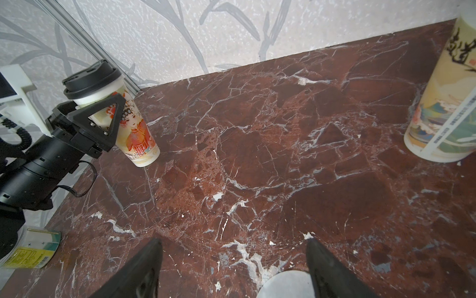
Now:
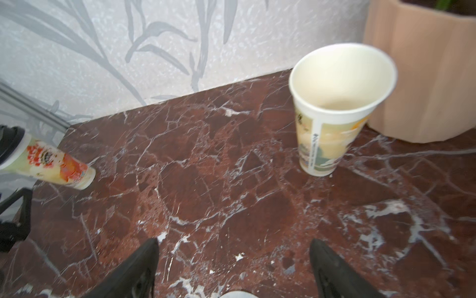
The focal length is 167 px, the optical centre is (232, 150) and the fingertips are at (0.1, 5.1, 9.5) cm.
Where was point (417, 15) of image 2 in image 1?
out of view
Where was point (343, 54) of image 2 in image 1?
out of view
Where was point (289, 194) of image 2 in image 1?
[385, 178]
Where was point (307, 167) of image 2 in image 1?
[419, 149]
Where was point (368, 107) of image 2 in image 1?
out of view
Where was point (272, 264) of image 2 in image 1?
[355, 254]
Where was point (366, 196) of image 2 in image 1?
out of view
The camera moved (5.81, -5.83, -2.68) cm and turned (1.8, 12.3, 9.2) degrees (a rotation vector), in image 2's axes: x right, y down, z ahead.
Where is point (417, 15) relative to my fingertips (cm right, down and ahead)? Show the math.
In image 1: out of view, so can't triangulate
Estimated depth ≈ 15.1 cm
Right of the camera ≈ 16.7 cm
Down from the camera ≈ -11.3 cm
From the fingertips = (right, down, depth) − fingertips = (16.7, -11.3, 15.1) − (0.1, 5.1, 9.5) = (16.6, -16.4, 5.6) cm
Between the fingers? no
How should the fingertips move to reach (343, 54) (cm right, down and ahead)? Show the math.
In image 1: out of view, so can't triangulate
Estimated depth ≈ 18.1 cm
Right of the camera ≈ 12.1 cm
Down from the camera ≈ -9.7 cm
From the fingertips = (right, down, depth) − fingertips = (12.1, -9.7, 18.1) − (0.1, 5.1, 9.5) = (12.0, -14.8, 8.6) cm
Between the fingers? no
